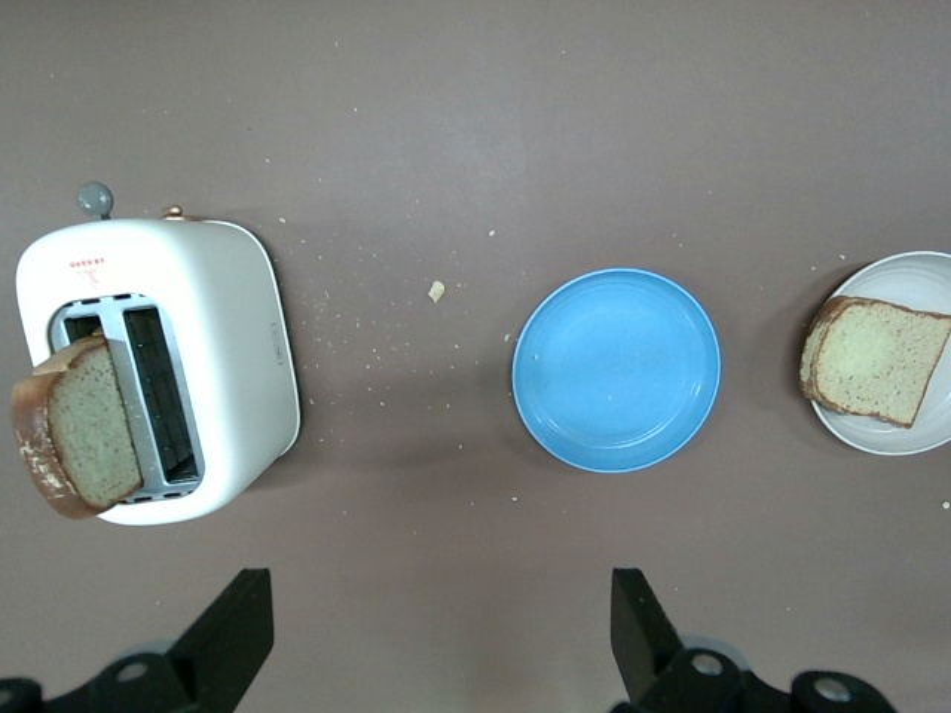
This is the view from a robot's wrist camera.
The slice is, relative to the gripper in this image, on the left.
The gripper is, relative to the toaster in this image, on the right.
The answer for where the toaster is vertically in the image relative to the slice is up.
